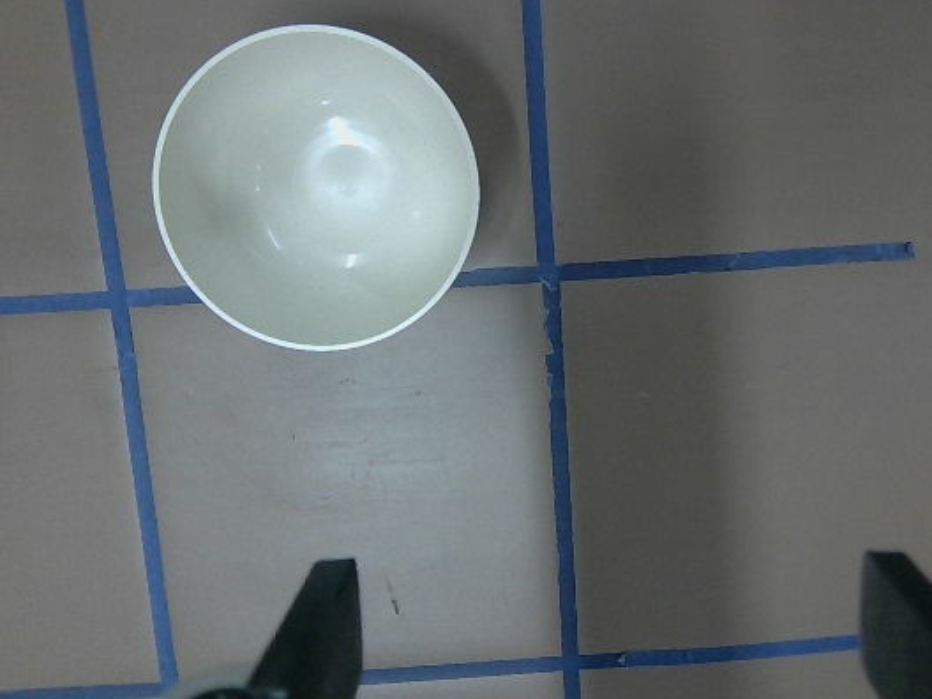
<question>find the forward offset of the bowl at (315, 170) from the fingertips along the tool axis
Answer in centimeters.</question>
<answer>Close to 29.6 centimeters.</answer>
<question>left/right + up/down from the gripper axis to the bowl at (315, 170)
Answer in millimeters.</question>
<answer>Go 138 millimeters to the left and 83 millimeters up.</answer>
